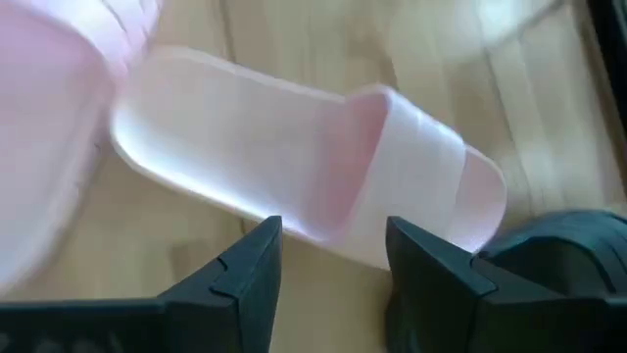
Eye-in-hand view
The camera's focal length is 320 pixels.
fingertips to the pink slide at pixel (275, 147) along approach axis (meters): 0.108
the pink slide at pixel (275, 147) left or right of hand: left
